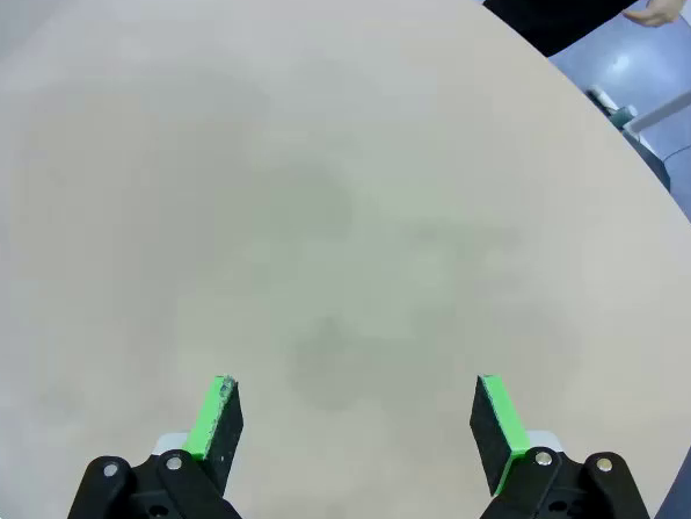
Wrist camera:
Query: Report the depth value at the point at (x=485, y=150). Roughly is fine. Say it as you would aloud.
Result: thirty centimetres
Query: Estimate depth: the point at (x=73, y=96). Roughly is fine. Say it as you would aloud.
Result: twenty-five centimetres
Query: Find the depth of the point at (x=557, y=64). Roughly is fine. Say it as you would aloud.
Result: one hundred forty-seven centimetres
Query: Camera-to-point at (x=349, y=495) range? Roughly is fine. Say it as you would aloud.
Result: twenty-five centimetres
